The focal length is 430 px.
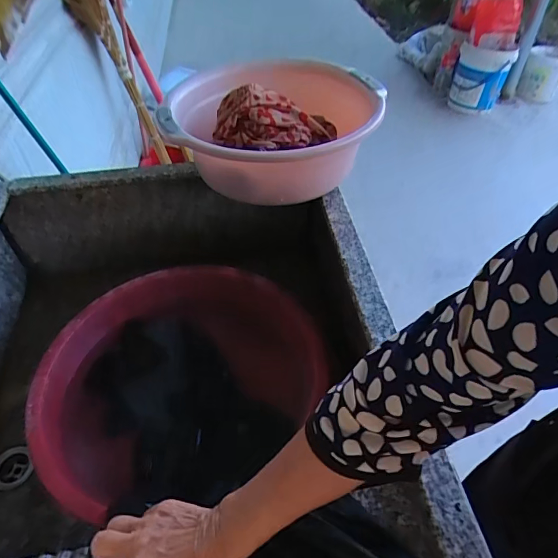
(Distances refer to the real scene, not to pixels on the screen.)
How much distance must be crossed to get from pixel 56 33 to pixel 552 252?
1167mm

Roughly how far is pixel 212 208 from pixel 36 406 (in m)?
0.41

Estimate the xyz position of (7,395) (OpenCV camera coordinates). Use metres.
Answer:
(-0.415, 0.178, 0.662)

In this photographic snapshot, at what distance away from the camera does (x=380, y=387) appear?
0.31 meters

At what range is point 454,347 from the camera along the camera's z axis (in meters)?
0.26

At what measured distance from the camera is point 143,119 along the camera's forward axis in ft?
5.28

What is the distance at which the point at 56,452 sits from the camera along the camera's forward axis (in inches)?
19.31

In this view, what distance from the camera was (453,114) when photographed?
246.9 cm

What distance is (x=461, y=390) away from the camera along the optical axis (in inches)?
10.59

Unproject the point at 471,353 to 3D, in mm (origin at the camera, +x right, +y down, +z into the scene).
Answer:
(115, 44, 259)

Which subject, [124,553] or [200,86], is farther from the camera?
[200,86]

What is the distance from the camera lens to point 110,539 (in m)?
0.36

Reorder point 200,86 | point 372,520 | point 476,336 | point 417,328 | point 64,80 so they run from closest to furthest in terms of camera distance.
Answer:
point 476,336 → point 417,328 → point 372,520 → point 200,86 → point 64,80

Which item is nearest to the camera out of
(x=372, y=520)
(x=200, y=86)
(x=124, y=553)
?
(x=124, y=553)

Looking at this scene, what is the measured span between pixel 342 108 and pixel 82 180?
464mm

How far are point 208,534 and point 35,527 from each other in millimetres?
343

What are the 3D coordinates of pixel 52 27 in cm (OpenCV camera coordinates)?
(-51.6, -57.3, 98.9)

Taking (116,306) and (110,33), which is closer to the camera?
(116,306)

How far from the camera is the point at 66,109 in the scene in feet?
4.00

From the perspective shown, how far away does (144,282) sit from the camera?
2.180 feet

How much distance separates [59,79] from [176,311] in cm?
85.2

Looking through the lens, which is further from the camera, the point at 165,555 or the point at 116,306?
the point at 116,306

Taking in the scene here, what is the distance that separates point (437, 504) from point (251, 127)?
51.9 cm
